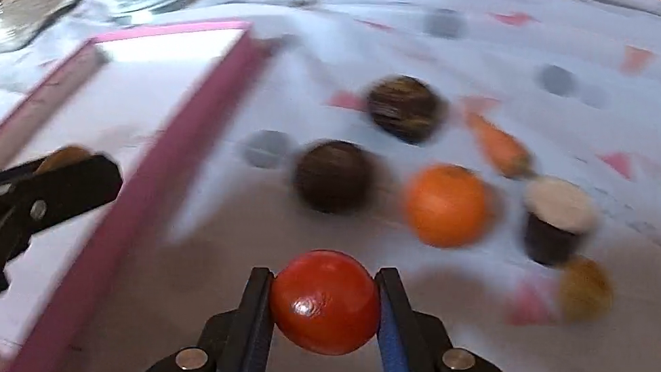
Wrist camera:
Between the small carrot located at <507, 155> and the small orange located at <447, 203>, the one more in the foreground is the small orange.
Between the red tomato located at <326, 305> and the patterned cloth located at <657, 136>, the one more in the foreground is the red tomato.
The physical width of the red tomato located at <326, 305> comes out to 2.7 cm.
